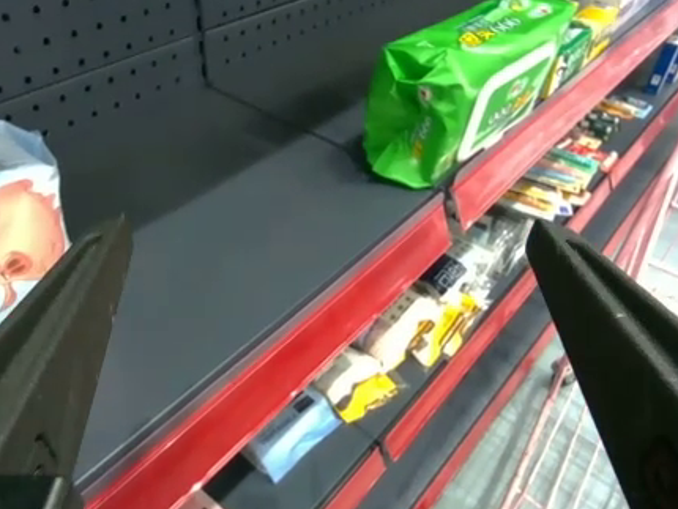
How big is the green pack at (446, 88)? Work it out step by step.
Actual size ≈ 21.8 cm
Endpoints: (365, 146), (572, 1)
Apparent size = √((572 - 365)² + (146 - 1)²) = 253 px
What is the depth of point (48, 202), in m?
0.275
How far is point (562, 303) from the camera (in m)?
0.118
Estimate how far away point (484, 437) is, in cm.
119.2
